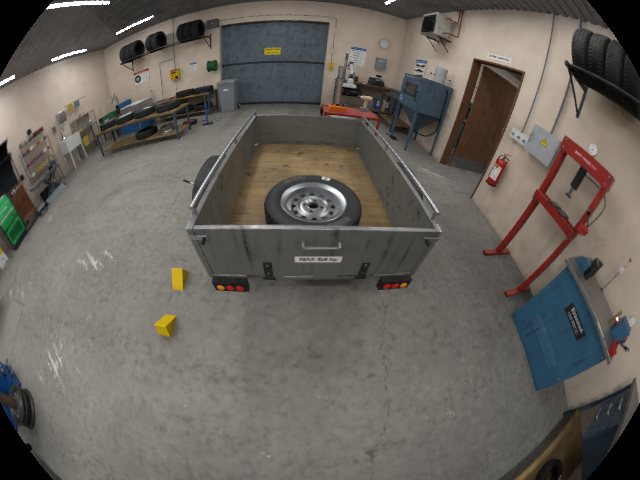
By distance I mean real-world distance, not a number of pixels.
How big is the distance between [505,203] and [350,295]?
7.854 ft

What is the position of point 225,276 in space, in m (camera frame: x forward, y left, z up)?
(0.967, 0.456, -0.176)

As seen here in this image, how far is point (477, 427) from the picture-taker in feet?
2.584

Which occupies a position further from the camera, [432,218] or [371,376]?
[371,376]

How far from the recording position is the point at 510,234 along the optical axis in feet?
5.573

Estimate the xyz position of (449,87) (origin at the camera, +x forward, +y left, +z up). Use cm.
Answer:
(256.3, -220.0, 259.1)

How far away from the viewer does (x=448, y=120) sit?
9.736ft

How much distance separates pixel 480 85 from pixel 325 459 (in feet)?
15.554

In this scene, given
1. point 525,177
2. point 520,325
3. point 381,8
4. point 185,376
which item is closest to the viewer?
point 185,376

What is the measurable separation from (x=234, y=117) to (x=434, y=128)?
14.274ft

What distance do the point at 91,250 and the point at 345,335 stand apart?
2720mm

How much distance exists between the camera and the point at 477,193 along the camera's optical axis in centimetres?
255.5

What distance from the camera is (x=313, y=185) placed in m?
1.286

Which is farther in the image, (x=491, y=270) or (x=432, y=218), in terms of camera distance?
(x=491, y=270)

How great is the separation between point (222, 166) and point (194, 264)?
2.967 feet

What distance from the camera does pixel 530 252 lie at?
1.648 meters

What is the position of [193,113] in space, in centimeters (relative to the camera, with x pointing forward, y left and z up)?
(471.6, 362.4, 362.4)

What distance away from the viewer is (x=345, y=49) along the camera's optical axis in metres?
4.009

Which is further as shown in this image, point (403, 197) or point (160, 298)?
point (160, 298)

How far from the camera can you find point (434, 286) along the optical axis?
1598mm

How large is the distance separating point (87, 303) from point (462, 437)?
10.191 ft

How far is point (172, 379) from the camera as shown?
0.924 metres

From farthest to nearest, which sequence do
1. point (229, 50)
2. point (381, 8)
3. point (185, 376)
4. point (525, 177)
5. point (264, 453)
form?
1. point (229, 50)
2. point (381, 8)
3. point (525, 177)
4. point (185, 376)
5. point (264, 453)
